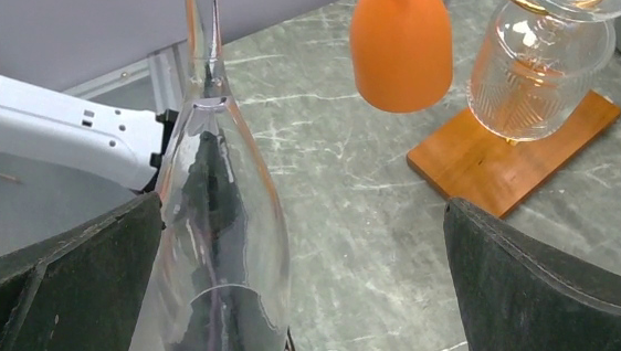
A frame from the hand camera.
### How far from the camera would you say the spot at pixel x=611, y=159 is in inches?
Approximately 20.2 in.

### Depth reading at the spot at pixel x=94, y=136 in inches?
16.3 in from the camera.

### How far into the scene is the spot at pixel x=551, y=333, counting from the camera in inches?
Roughly 3.2 in from the viewpoint.

### How far back from the lens is the spot at pixel x=408, y=268 in inches?
19.8 in.

### Verify: the spot at pixel x=528, y=68 has smaller depth from the camera than the spot at pixel x=115, y=288. Yes or no?
no

